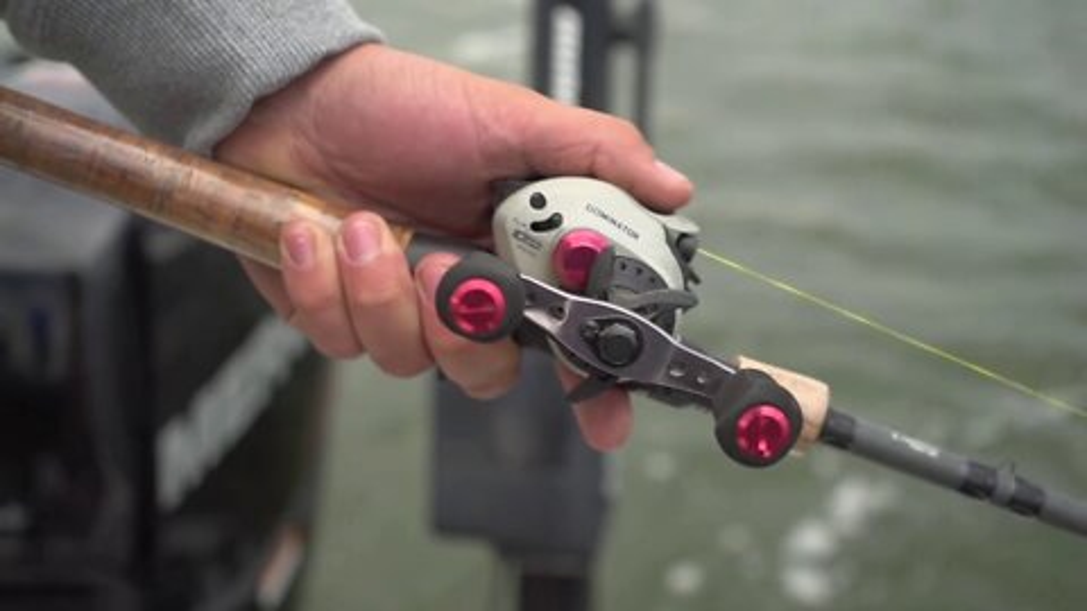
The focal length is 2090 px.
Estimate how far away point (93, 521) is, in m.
0.89
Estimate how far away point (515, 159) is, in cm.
70.4
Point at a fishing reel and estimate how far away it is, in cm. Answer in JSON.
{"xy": [610, 308], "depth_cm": 61.3}
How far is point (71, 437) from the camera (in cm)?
87.3
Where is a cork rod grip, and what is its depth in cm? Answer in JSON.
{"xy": [802, 392], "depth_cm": 63.8}
